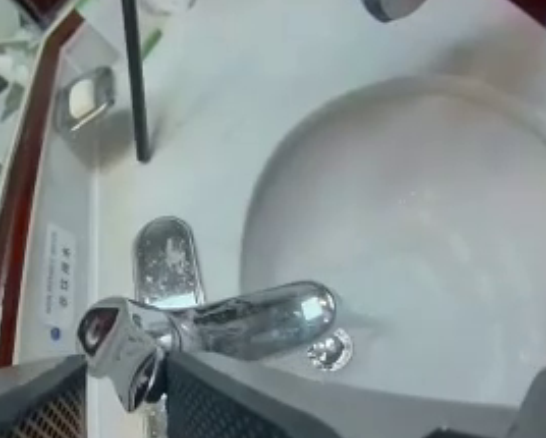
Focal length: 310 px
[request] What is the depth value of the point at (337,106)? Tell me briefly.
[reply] The estimated depth of the point at (337,106) from the camera is 34.1 cm.
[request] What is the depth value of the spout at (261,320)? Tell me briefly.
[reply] The estimated depth of the spout at (261,320) from the camera is 17.0 cm.
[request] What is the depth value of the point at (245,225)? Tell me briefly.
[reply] The estimated depth of the point at (245,225) from the camera is 29.0 cm.
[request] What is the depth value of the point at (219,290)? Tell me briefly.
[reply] The estimated depth of the point at (219,290) from the camera is 26.5 cm.
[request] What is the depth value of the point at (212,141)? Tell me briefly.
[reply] The estimated depth of the point at (212,141) from the camera is 34.1 cm.
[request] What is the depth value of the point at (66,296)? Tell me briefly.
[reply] The estimated depth of the point at (66,296) from the camera is 23.1 cm.
